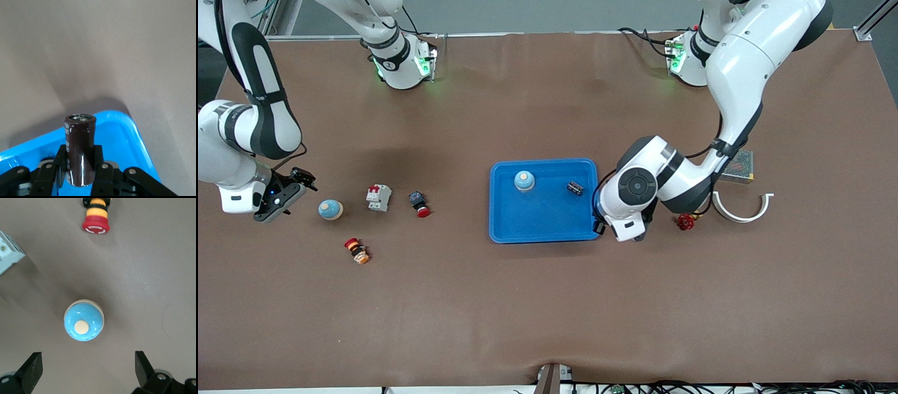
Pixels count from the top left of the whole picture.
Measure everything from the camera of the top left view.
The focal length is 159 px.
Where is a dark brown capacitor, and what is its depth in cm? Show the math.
Pixel: (79, 149)
Edge pixels: (78, 186), (80, 114)
Span in the image = sqrt((80 - 78)^2 + (186 - 114)^2) = 72 px
True span ≈ 6.5 cm
Distance from the camera = focal length * true span / span in the image = 159 * 6.5 / 72 = 14.4 cm
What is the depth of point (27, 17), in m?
0.217
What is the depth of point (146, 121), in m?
0.234
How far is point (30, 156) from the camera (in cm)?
27.4
